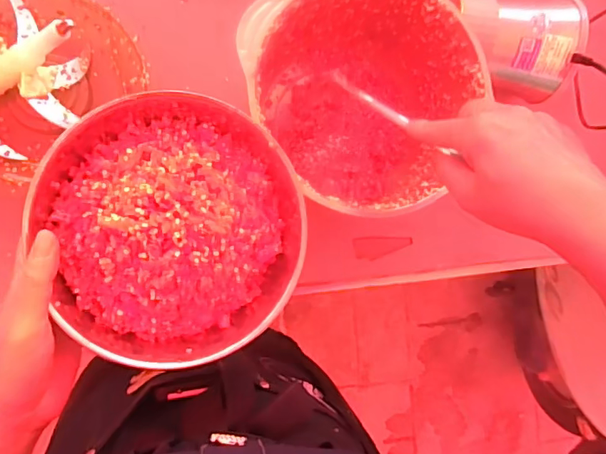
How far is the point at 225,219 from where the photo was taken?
32.5 cm

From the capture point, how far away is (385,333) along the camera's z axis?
141.8 cm

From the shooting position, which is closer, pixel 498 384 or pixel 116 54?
pixel 116 54

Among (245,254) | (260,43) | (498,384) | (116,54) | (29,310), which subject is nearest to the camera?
(29,310)

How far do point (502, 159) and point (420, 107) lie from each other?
254mm

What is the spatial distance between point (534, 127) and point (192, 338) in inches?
10.39

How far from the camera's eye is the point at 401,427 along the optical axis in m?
1.442

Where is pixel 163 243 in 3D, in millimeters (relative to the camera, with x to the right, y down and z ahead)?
(-87, 10, 301)

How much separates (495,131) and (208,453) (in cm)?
23.5

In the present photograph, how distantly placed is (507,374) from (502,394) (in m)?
0.066

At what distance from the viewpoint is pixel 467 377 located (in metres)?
1.472

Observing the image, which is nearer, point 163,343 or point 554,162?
point 554,162

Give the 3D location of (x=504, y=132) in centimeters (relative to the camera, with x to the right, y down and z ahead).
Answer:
(11.7, -5.6, 29.3)

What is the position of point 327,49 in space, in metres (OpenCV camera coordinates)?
(0.027, -0.195, 0.528)

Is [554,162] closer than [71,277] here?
Yes

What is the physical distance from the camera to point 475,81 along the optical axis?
0.436m

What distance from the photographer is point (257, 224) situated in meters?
0.343

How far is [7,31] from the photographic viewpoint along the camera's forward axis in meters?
0.447

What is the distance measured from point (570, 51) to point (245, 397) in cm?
43.8

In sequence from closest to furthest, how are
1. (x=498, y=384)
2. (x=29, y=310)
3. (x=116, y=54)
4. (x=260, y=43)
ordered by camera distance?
1. (x=29, y=310)
2. (x=260, y=43)
3. (x=116, y=54)
4. (x=498, y=384)

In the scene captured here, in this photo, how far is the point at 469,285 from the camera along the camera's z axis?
140.3 centimetres

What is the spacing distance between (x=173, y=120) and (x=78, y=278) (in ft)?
0.420

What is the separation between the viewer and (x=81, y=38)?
1.539ft
